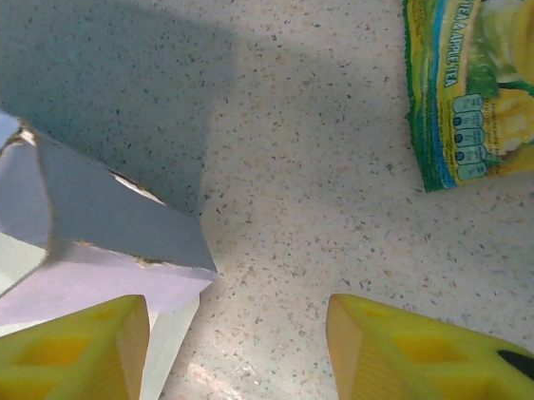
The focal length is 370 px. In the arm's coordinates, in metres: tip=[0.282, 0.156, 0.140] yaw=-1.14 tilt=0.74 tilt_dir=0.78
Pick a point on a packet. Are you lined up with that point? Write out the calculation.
Packet: at (467, 67)
Spot straight below the gripper: (304, 284)
Offset right in the image ~ 0.088 m
Offset up in the image ~ 0.104 m
Image right, in the arm's axes = (cos(yaw), sin(yaw)) = (cos(-1.14), sin(-1.14)) = (0.418, -0.909)
Image up, in the arm's axes = (-sin(yaw), cos(yaw)) = (0.909, 0.418)
Move = offset right * image right + offset up * image up = 0.088 * (0.418, -0.909) + 0.104 * (0.909, 0.418) = (0.131, -0.037) m
New position = tip + move = (0.282, 0.156) + (0.131, -0.037) = (0.413, 0.119) m
Length of the move = sqrt(0.131**2 + (-0.037)**2) = 0.136 m
Lined up (within 0.02 m)? 0.136 >= 0.02, so no
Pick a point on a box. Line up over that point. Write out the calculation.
Box: at (69, 229)
Spot straight below the gripper: (304, 284)
Offset right in the image ~ -0.044 m
Offset up in the image ~ 0.021 m
Image right, in the arm's axes = (cos(yaw), sin(yaw)) = (cos(-1.14), sin(-1.14)) = (0.418, -0.909)
Image up, in the arm's axes = (-sin(yaw), cos(yaw)) = (0.909, 0.418)
Move = offset right * image right + offset up * image up = -0.044 * (0.418, -0.909) + 0.021 * (0.909, 0.418) = (0.001, 0.049) m
New position = tip + move = (0.282, 0.156) + (0.001, 0.049) = (0.283, 0.205) m
Length of the move = sqrt(0.001**2 + 0.049**2) = 0.049 m
Lined up before the move (within 0.02 m)? 0.049 >= 0.02, so no
